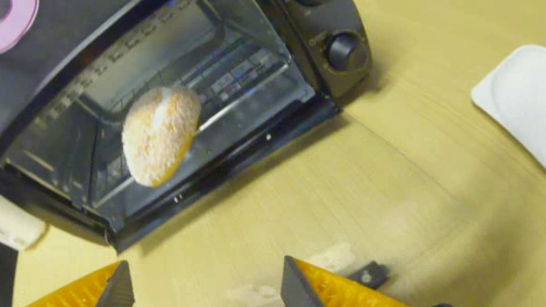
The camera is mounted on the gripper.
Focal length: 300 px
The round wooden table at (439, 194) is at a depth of 200mm.
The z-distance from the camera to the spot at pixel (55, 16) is 451mm.
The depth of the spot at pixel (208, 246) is 253mm.
